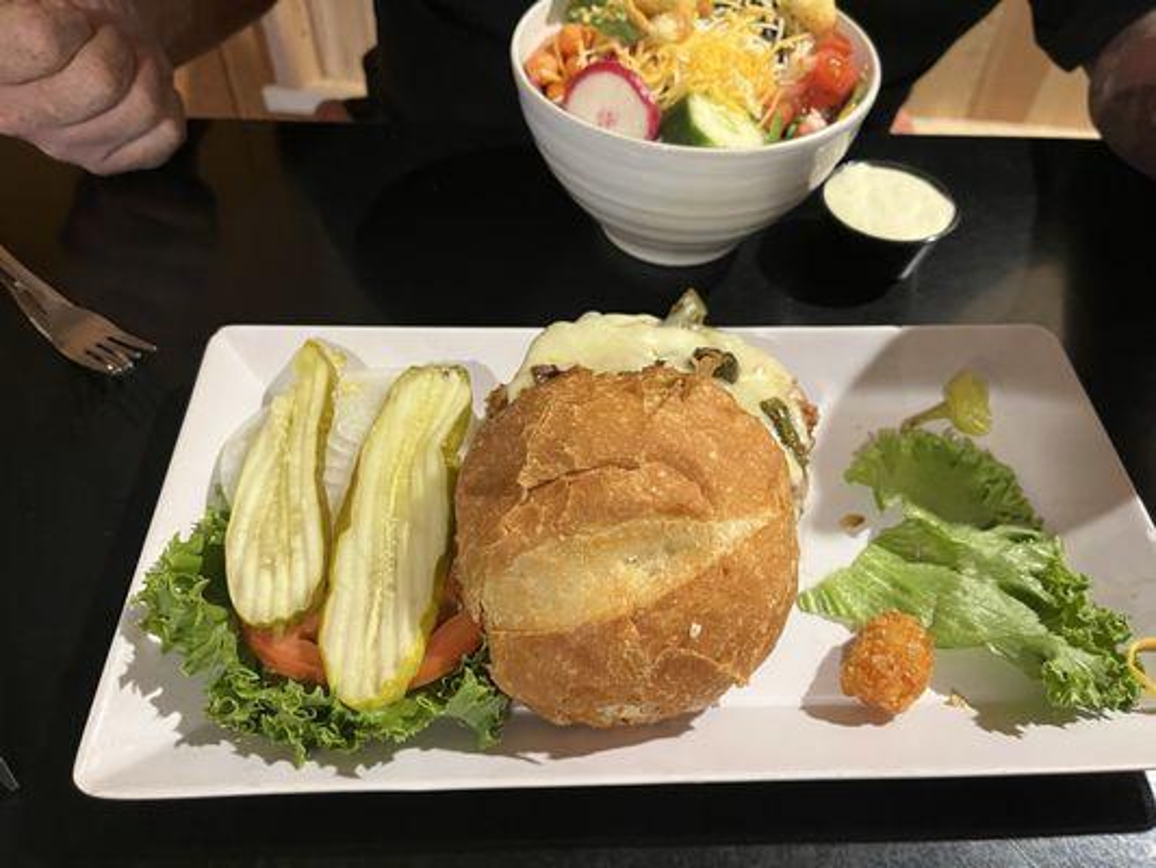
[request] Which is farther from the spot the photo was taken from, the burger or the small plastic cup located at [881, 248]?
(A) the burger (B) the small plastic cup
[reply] (B) the small plastic cup
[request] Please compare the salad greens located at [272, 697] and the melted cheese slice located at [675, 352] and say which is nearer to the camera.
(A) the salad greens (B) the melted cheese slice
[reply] (A) the salad greens
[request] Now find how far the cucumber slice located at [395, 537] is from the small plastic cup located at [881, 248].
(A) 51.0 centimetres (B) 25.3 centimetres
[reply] (B) 25.3 centimetres
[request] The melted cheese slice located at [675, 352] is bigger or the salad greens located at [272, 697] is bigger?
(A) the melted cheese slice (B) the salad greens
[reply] (B) the salad greens
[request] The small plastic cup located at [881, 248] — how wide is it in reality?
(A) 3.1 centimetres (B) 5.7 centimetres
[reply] (B) 5.7 centimetres
